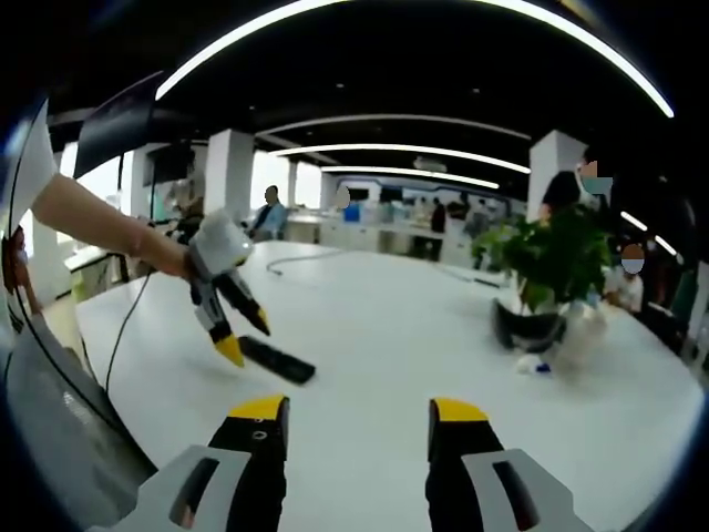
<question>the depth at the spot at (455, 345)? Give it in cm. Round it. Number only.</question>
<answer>41</answer>
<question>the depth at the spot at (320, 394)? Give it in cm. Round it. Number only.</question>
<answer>28</answer>
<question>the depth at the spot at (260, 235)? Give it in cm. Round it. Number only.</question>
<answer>255</answer>
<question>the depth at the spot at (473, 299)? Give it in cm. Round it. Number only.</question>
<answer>65</answer>
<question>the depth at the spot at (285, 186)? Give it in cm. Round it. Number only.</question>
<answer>463</answer>
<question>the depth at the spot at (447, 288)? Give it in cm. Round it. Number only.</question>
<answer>74</answer>
